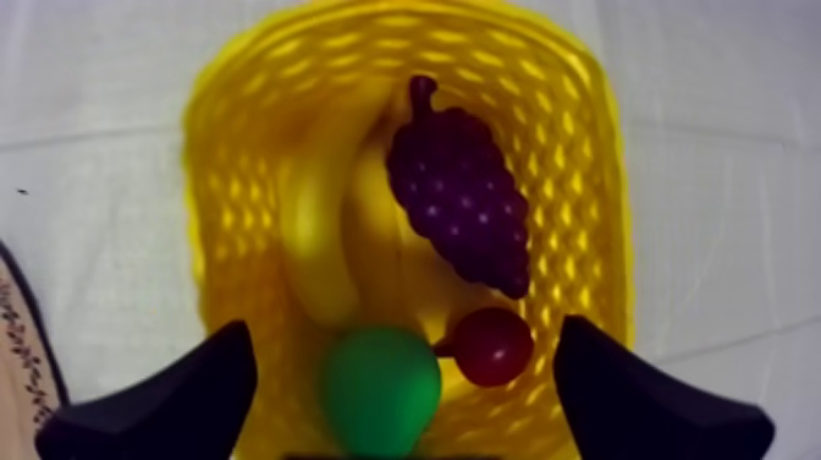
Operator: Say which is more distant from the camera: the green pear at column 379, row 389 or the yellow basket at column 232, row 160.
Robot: The green pear.
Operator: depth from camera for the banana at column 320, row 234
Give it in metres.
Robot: 0.231 m.
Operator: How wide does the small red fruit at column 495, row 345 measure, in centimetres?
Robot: 4.5 cm.
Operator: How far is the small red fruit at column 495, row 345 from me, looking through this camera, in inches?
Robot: 9.6 in.
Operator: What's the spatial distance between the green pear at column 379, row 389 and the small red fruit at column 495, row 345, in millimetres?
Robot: 67 mm.
